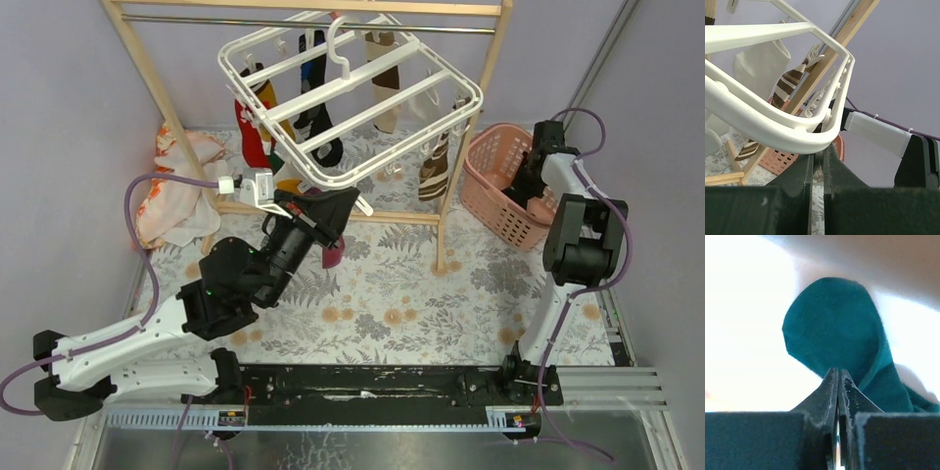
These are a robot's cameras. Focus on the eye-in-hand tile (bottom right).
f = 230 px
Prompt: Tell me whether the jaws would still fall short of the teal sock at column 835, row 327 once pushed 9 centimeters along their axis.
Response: Nope

